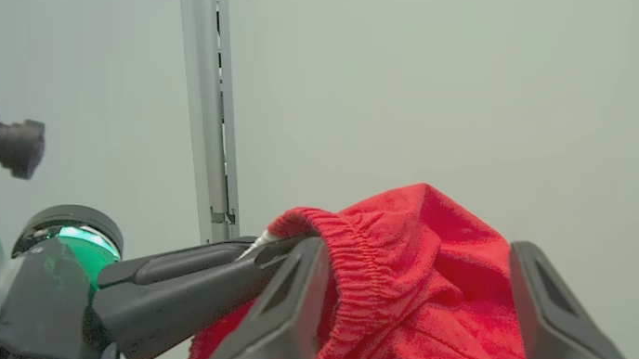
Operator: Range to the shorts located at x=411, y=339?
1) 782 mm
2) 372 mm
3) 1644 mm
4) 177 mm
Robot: 4) 177 mm
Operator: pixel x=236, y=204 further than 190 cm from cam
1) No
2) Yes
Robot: 1) No
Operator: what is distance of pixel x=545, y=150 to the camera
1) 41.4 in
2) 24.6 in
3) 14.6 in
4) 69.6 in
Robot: 2) 24.6 in
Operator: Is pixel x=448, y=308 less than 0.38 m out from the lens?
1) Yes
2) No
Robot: 1) Yes
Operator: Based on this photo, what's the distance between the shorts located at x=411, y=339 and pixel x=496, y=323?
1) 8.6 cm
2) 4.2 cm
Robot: 2) 4.2 cm
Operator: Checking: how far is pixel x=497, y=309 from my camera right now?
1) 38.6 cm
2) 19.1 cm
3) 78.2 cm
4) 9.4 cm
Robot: 2) 19.1 cm
